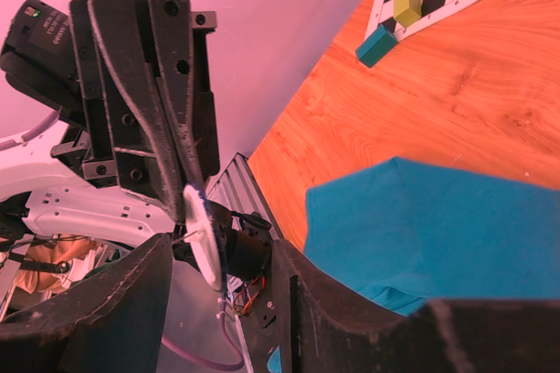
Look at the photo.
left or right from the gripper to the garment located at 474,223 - Right.
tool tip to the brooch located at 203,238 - 0.7 cm.
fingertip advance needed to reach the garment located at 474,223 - 9.8 cm.
